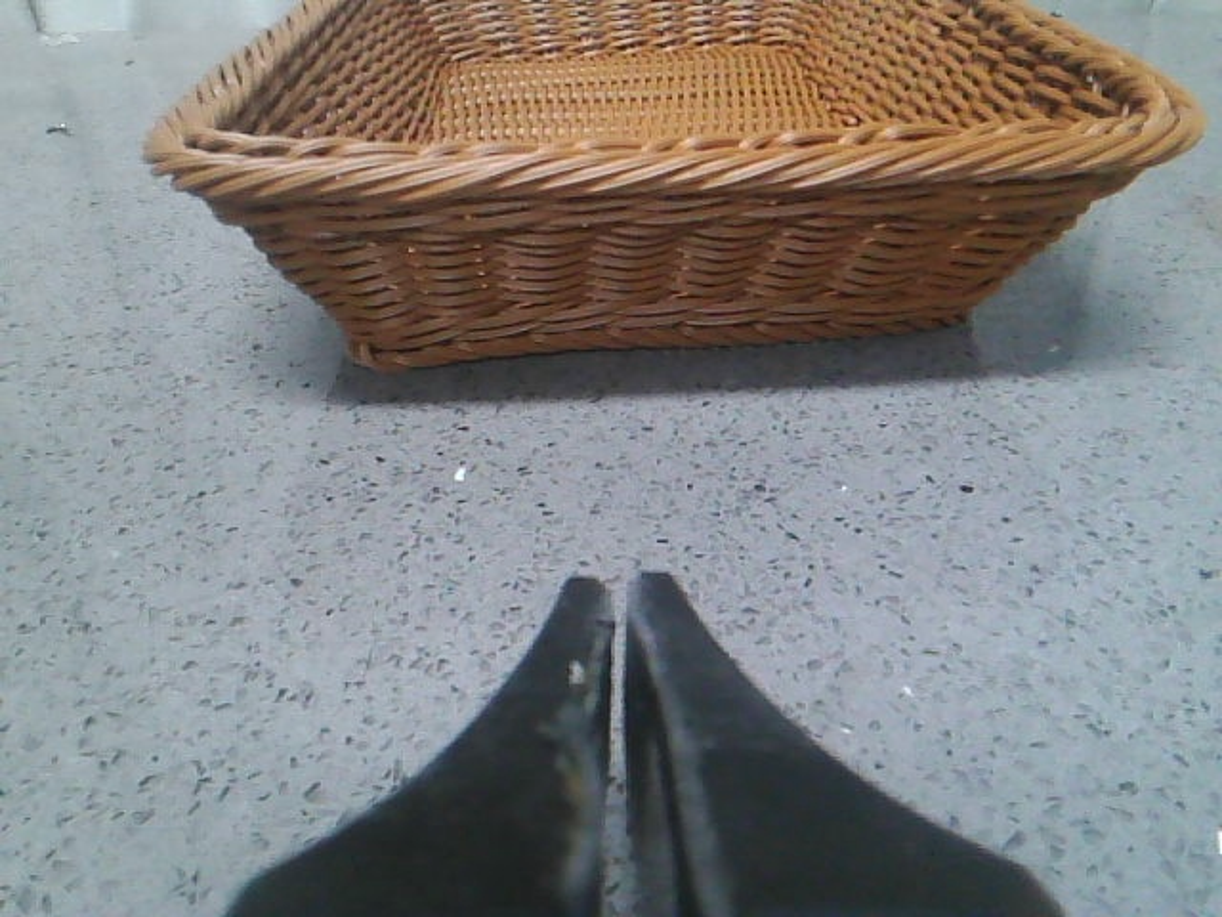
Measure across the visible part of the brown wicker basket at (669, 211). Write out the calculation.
True span ~ 21.0 cm
Edge pixels: (172, 185), (1129, 185)
Span in the image = 1129 - 172 = 957 px
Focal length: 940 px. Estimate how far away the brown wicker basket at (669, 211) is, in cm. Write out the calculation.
Distance from the camera = focal length * true span / span in the image = 940 * 21.0 / 957 = 20.6 cm
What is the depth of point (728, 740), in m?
0.073
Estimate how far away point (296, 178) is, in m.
0.192
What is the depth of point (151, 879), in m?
0.142
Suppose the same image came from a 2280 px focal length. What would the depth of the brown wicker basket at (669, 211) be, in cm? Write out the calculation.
Distance from the camera = focal length * true span / span in the image = 2280 * 21.0 / 957 = 50.0 cm
